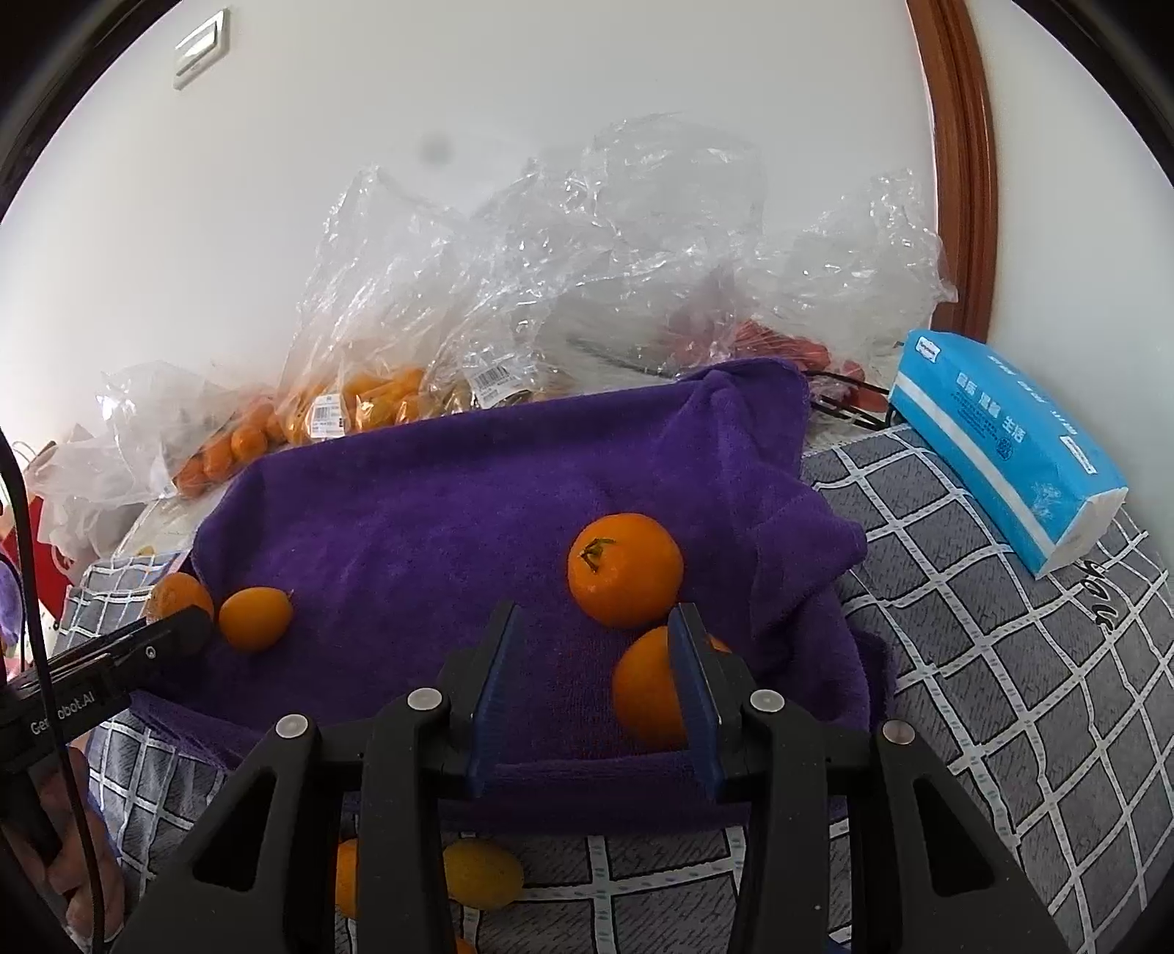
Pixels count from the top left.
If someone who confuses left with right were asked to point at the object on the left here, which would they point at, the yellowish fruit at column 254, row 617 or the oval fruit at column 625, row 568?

the oval fruit

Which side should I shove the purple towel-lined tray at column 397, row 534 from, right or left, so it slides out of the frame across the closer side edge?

right

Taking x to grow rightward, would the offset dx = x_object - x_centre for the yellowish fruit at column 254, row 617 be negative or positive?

negative

